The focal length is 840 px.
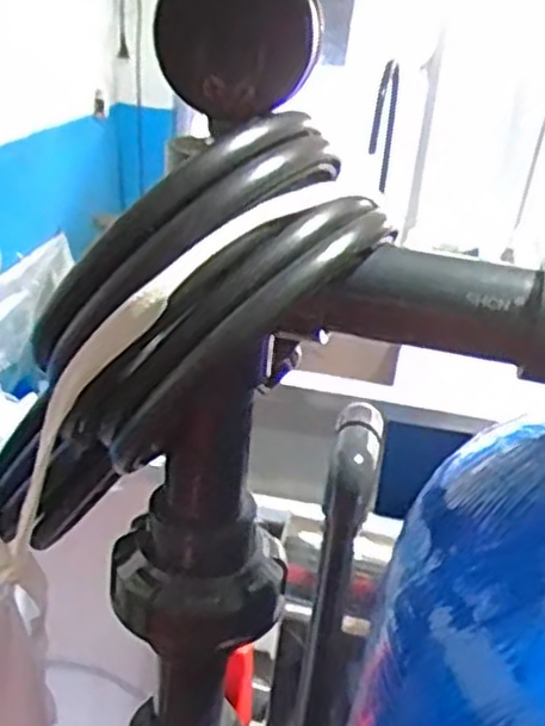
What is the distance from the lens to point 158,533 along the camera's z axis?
33.5 centimetres

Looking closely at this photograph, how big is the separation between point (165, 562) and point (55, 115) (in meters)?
1.844

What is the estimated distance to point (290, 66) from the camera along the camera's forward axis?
267 millimetres

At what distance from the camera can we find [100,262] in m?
0.253

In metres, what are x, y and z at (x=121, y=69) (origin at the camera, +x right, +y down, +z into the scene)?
(-0.378, -0.730, 2.098)

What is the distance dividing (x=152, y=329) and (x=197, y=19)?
0.102 meters

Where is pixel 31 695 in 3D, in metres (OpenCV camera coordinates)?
(-0.114, 0.157, 0.387)

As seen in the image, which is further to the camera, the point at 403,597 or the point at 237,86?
the point at 403,597

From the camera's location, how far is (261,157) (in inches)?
10.52

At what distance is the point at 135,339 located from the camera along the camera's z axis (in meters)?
0.255

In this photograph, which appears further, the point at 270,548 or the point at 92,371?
the point at 270,548

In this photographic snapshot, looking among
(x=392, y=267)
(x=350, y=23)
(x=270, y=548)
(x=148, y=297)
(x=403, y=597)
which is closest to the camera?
(x=148, y=297)

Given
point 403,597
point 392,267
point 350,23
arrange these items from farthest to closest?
point 350,23 → point 403,597 → point 392,267

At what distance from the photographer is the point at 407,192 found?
2118 mm

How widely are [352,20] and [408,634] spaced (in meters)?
2.241

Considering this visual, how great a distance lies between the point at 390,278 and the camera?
0.278m

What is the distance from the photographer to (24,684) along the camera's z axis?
382mm

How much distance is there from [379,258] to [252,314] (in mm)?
53

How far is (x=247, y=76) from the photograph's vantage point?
27.3cm

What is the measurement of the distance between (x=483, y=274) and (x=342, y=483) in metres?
0.228

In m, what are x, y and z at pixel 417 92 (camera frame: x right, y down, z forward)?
(0.343, -0.638, 2.009)

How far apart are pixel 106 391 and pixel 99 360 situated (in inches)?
0.65

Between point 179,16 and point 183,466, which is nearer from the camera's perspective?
point 179,16
